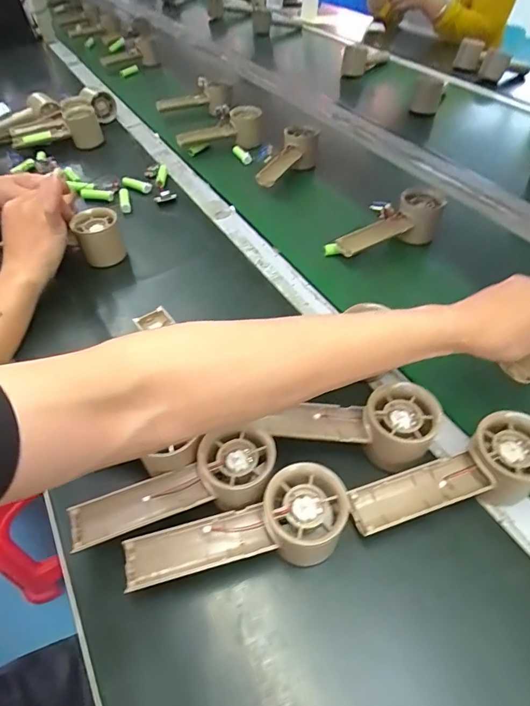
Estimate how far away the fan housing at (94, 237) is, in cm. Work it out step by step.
Edge pixels: (89, 208), (106, 268)
Physical span ≈ 8.2 cm
Span in the image = √((106 − 89)² + (268 − 208)²) = 62 px
Focal length ≈ 420 px
Distance = focal length × physical span / span in the image = 420 × 8.2 / 62 = 55.5 cm
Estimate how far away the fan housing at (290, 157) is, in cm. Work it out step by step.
Edge pixels: (305, 126), (266, 188)
Physical span ≈ 12.0 cm
Span in the image = √((305 − 266)² + (188 − 126)²) = 73 px
Distance = focal length × physical span / span in the image = 420 × 12.0 / 73 = 69.0 cm
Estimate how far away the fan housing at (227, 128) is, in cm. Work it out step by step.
Edge pixels: (175, 136), (261, 139)
Physical span ≈ 15.6 cm
Span in the image = √((261 − 175)² + (139 − 136)²) = 86 px
Distance = focal length × physical span / span in the image = 420 × 15.6 / 86 = 76.2 cm
